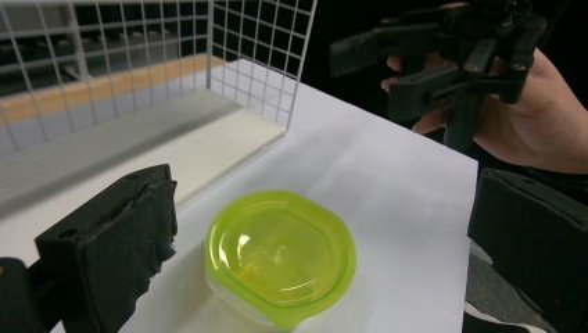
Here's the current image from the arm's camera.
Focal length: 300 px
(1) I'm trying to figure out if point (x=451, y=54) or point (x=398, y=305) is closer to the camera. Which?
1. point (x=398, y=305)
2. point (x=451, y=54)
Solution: 2
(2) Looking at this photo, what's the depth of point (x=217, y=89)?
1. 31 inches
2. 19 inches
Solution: 2
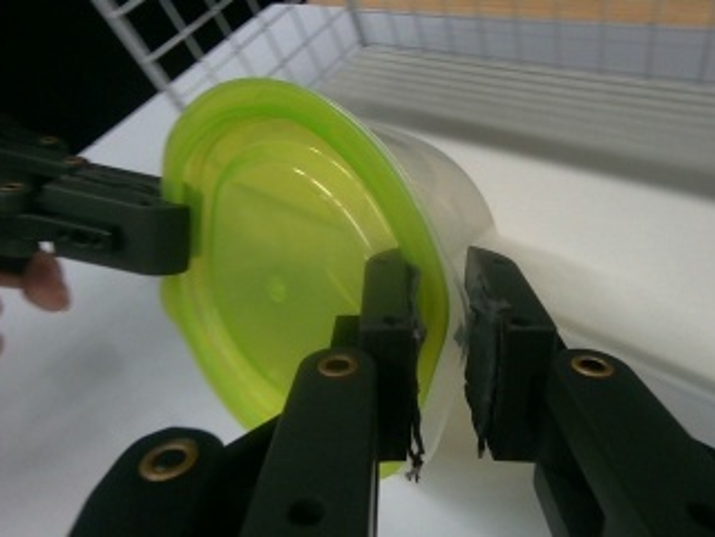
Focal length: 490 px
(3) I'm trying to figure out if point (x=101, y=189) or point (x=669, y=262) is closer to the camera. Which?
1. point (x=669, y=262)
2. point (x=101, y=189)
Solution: 2
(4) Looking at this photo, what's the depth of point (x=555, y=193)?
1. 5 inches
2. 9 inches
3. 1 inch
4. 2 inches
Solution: 2
